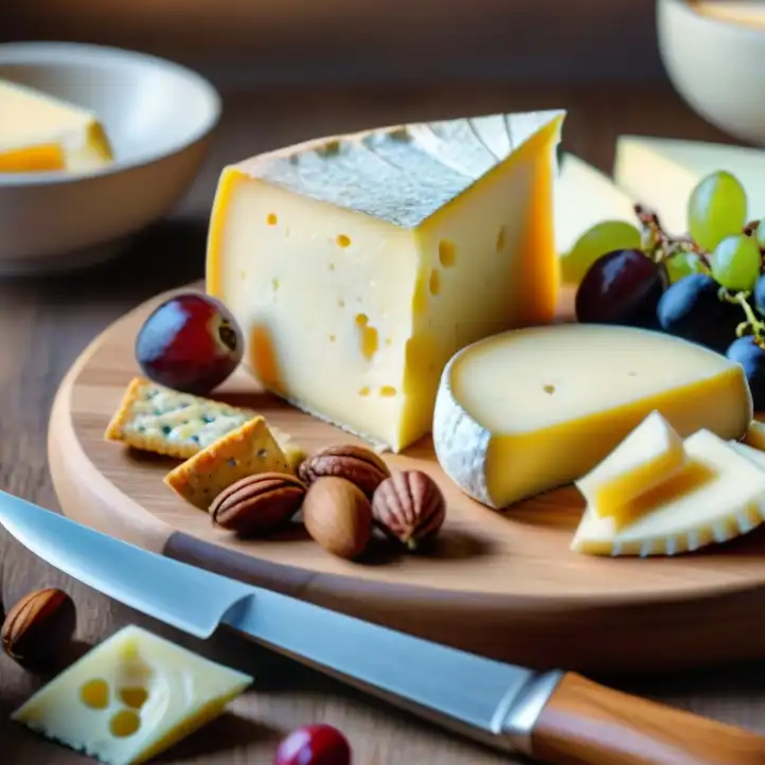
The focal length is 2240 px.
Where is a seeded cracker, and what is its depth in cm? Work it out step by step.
Position in the image: (228, 463)
Edges: (174, 490), (274, 440)
Size in the image = √((274 − 174)² + (490 − 440)²) = 112 px
Real size ≈ 2.8 cm
Distance = focal length × real size / size in the image = 2240 × 2.8 / 112 = 56.0 cm
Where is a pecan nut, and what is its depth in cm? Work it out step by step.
Position in the image: (258, 503)
Edges: (212, 519), (304, 488)
Size in the image = √((304 − 212)² + (519 − 488)²) = 97 px
Real size ≈ 2.4 cm
Distance = focal length × real size / size in the image = 2240 × 2.4 / 97 = 55.4 cm
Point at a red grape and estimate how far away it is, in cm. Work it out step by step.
Position in the image: (190, 343)
Edges: (136, 353), (241, 334)
Size in the image = √((241 − 136)² + (353 − 334)²) = 107 px
Real size ≈ 2.9 cm
Distance = focal length × real size / size in the image = 2240 × 2.9 / 107 = 60.7 cm
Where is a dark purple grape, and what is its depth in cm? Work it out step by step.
Position in the image: (622, 290)
Edges: (576, 307), (666, 272)
Size in the image = √((666 − 576)² + (307 − 272)²) = 97 px
Real size ≈ 2.8 cm
Distance = focal length × real size / size in the image = 2240 × 2.8 / 97 = 64.7 cm
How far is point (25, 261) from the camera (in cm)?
71.6
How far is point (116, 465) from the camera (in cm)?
58.1
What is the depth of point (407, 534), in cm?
53.9
